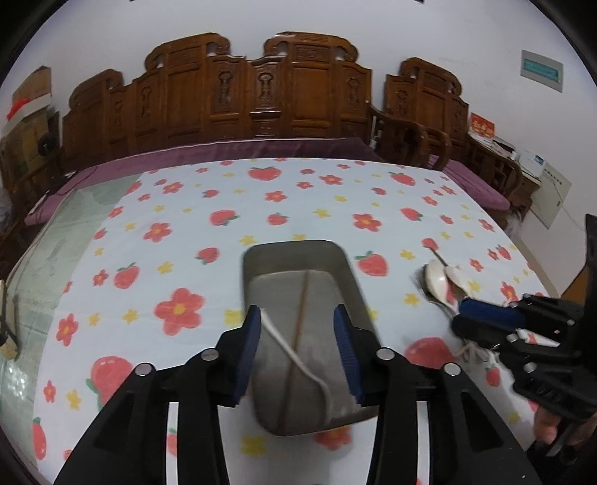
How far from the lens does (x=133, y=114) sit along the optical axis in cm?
90.0

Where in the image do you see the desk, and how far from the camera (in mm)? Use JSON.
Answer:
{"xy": [149, 231], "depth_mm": 360}

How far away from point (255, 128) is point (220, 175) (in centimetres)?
73.8

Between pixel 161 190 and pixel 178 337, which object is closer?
pixel 178 337

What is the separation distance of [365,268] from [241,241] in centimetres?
19.5

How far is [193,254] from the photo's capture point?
328 millimetres

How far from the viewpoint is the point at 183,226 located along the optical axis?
37.4cm

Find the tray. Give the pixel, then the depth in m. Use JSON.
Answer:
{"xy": [299, 261], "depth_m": 0.297}

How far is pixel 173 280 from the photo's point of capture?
289mm

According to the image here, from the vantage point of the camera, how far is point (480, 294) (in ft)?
0.972

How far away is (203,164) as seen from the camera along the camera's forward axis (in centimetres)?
57.5

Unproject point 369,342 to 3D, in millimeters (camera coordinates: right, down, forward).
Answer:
(29, 37, 87)

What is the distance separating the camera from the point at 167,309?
256mm

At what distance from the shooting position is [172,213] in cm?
40.1

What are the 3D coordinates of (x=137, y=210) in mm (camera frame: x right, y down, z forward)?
(-352, -94, 409)

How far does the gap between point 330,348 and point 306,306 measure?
60 millimetres

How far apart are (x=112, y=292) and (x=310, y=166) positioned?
0.529 meters

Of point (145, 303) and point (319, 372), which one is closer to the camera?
point (319, 372)
